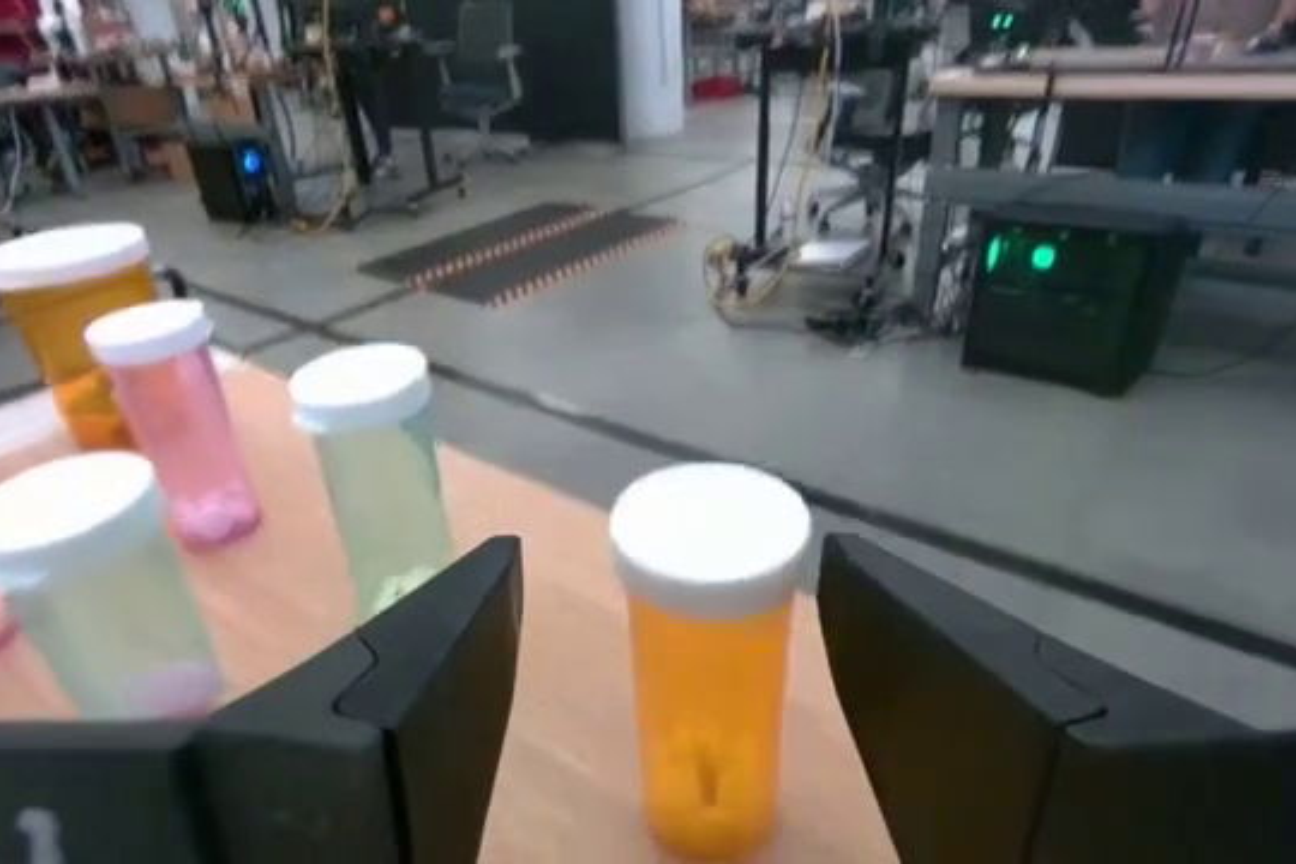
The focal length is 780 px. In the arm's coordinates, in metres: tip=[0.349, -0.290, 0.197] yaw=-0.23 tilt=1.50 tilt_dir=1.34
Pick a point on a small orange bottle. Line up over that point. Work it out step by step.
Small orange bottle: pixel (709, 654)
Where the gripper would land: (675, 568)
Offset right in the picture ≈ 0.003 m
Offset up in the picture ≈ -0.009 m
Picture right, in the arm's axes = (cos(yaw), sin(yaw)) = (cos(-0.23), sin(-0.23)) = (0.974, -0.228)
Picture up, in the arm's axes = (-sin(yaw), cos(yaw)) = (0.228, 0.974)
Move = offset right · picture right + offset up · picture up = 0.003 · (0.974, -0.228) + (-0.009) · (0.228, 0.974) = (0.001, -0.009) m
Target = tip + move = (0.349, -0.290) + (0.001, -0.009) = (0.350, -0.299) m
Length of the move = √(0.001² + (-0.009)²) = 0.009 m
Already lined up (within 0.02 m)? 0.009 < 0.02, so yes
